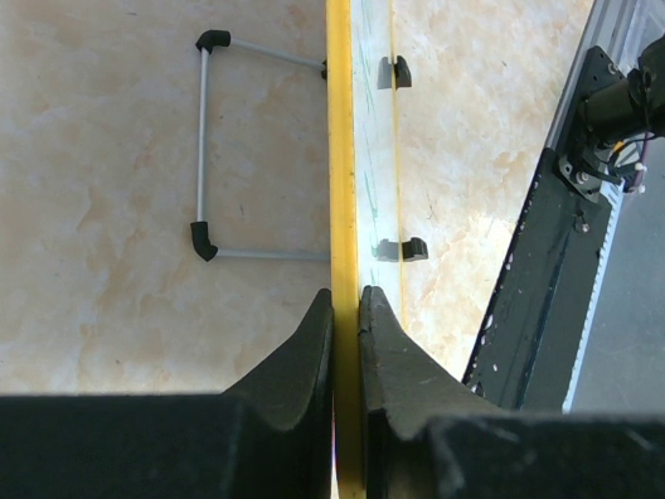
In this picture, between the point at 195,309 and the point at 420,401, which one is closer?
the point at 420,401

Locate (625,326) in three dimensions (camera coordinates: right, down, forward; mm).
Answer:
(319, 84, 581)

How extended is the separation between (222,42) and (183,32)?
0.026 metres

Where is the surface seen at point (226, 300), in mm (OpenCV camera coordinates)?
(-68, 33, 356)

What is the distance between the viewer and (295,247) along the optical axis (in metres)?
0.387

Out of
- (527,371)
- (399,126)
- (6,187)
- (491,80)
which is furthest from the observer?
(491,80)

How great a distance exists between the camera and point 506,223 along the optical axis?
0.511m

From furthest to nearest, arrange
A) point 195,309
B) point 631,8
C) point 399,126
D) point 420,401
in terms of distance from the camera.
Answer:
point 631,8 > point 399,126 > point 195,309 > point 420,401

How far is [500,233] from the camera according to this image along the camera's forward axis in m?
0.505

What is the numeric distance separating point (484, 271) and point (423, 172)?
0.106 m

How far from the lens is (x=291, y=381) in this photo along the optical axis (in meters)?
0.097

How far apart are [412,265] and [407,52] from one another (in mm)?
191

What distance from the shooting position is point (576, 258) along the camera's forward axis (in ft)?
1.816

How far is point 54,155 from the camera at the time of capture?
1.034 ft

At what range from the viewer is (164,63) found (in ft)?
1.169

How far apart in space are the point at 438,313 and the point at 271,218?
0.543 ft

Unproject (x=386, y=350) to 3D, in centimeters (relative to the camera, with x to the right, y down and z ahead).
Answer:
(1.0, 1.9, 10.5)

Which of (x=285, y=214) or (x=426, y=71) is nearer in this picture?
(x=285, y=214)

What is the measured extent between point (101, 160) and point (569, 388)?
0.452 metres

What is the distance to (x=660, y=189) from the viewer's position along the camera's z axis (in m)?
0.667

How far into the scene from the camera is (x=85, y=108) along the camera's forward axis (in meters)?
0.327

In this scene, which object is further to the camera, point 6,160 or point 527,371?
point 527,371

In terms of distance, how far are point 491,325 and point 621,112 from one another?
27.1cm
